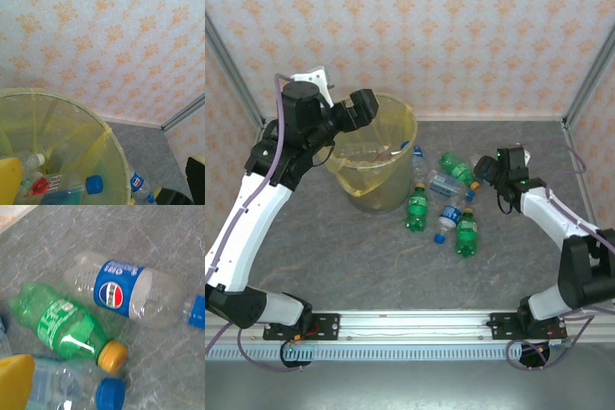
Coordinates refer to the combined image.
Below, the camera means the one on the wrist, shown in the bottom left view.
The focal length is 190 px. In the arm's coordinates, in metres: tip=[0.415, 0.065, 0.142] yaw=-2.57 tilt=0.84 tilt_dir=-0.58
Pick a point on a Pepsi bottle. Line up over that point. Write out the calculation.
Pepsi bottle: pixel (131, 294)
Going straight down, the gripper lands at: (168, 356)
Gap right in the image ≈ -0.019 m
Gap up in the image ≈ 0.056 m
Image right, in the arm's axes = (cos(yaw), sin(yaw)) = (cos(-2.57), sin(-2.57)) = (-0.841, -0.541)
Image up, in the arm's axes = (-sin(yaw), cos(yaw)) = (0.541, -0.841)
Move = gap right × image right + gap up × image up = -0.019 × (-0.841, -0.541) + 0.056 × (0.541, -0.841) = (0.046, -0.037) m
Target = tip + move = (0.415, 0.065) + (0.046, -0.037) = (0.461, 0.028) m
Distance to move = √(0.046² + (-0.037)²) = 0.059 m
Already lined up (within 0.02 m)? 0.059 ≥ 0.02, so no
